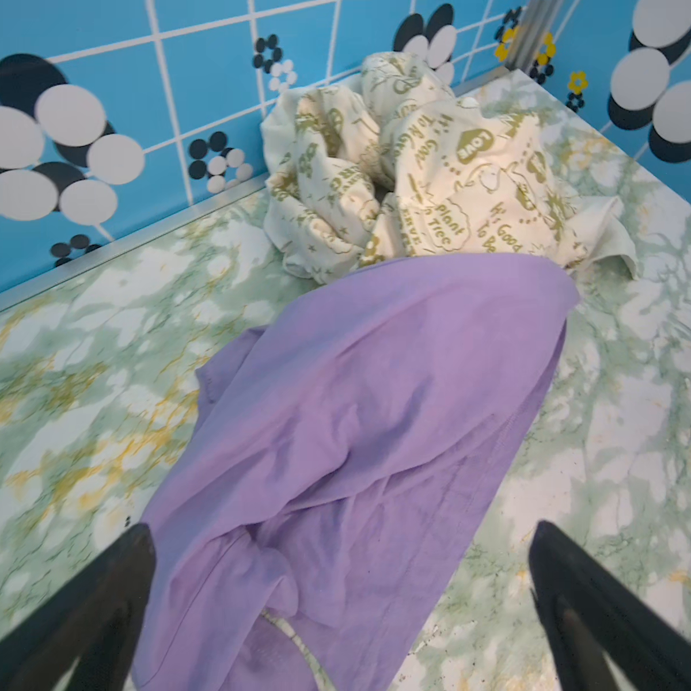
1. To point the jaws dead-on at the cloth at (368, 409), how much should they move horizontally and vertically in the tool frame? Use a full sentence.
In the gripper's frame, pointing the fingers straight at the cloth at (368, 409) calls for a shift of 2.7 cm to the right and 12.0 cm down.
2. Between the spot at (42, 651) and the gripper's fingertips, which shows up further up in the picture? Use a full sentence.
In the picture, the gripper's fingertips appear further up.
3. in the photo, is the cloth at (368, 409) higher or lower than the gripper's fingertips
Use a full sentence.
In the photo, the cloth at (368, 409) appears higher than the gripper's fingertips.
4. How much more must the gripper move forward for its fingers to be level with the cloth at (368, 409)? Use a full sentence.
Counting only the direction the gripper points, the cloth at (368, 409) is ahead of the jaw tips by 19.8 cm.
